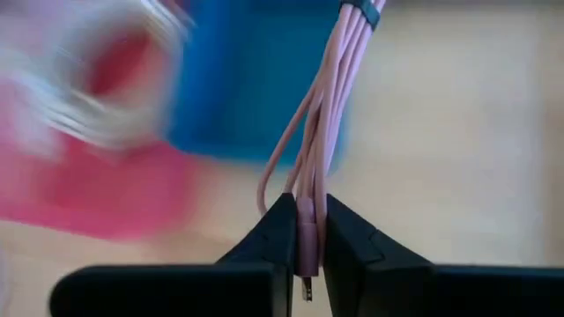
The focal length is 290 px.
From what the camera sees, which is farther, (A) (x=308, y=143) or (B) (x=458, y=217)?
(B) (x=458, y=217)

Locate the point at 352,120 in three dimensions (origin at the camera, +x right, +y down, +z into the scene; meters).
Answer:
(0.065, -0.035, 0.263)

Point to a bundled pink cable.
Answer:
(330, 97)

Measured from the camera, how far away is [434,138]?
0.800ft

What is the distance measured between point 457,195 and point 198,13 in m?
0.273

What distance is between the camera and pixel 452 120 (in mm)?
245

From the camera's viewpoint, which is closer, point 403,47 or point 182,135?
point 182,135

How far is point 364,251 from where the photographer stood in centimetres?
6.4

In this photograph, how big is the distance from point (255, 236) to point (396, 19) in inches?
11.27

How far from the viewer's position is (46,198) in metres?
0.302

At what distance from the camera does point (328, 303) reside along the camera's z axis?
22.8 centimetres

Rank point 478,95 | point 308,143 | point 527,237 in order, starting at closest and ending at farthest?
point 308,143
point 527,237
point 478,95

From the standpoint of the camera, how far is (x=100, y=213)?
0.292 meters

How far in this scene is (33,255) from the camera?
0.296 m

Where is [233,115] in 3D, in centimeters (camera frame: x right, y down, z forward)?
(-4.7, -4.1, 28.0)

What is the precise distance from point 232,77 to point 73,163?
0.202 metres

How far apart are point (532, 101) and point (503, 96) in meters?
0.021

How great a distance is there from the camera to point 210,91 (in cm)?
26.1
